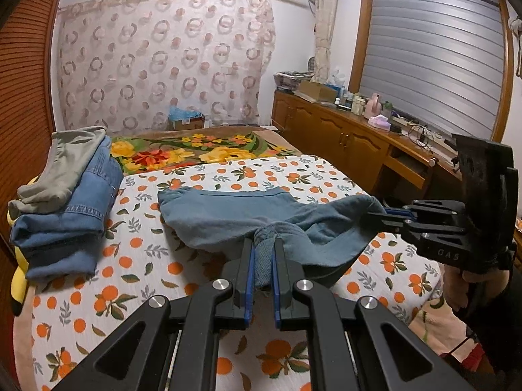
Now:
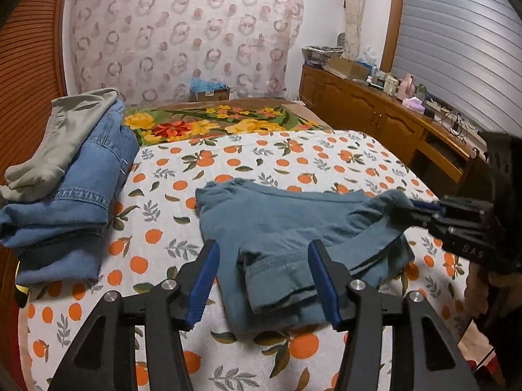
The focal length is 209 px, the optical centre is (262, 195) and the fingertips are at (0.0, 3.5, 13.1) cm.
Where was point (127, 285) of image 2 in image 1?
[117, 276]
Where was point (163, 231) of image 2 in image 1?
[143, 239]
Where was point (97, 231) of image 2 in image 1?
[95, 238]
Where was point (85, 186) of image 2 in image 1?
[87, 204]
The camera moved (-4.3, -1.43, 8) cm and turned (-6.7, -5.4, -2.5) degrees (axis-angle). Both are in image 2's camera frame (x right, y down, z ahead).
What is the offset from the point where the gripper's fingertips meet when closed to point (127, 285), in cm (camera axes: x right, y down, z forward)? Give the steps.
Same point in image 1: (117, 276)
Lens distortion: large, but it mostly cancels out here
Corrected for the turn = (117, 276) rotated by (6.7, 5.4, 2.5) degrees = (146, 240)
Shift in y = 240 − 285 = -45 px
Pixels from centre = 240 − 195 = 45 px
Depth = (focal length × move down − pixels from centre × move ahead) ÷ shift = (209 × (-1.43) − 45 × 8) ÷ (-45) = (-298.87 − 360) ÷ (-45) = -658.87 ÷ (-45) = 14.6 cm
Right of the camera ≈ -12.2 cm
Down from the camera ≈ 8.2 cm
Offset = (right, down, depth) − fingertips = (-12.2, 8.2, 14.6) − (0.0, 3.5, 13.1) = (-12.2, 4.7, 1.5) cm
Would the fingertips close on that exact spot? no
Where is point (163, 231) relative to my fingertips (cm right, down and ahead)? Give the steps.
Same point in image 1: (143, 239)
Lens distortion: too large to triangulate
Depth by eye ≈ 21.0 cm
Right of the camera ≈ -10.9 cm
Down from the camera ≈ 4.0 cm
Offset = (right, down, depth) − fingertips = (-10.9, 4.0, 21.0) − (0.0, 3.5, 13.1) = (-10.9, 0.5, 7.9) cm
Would the fingertips close on that exact spot? no
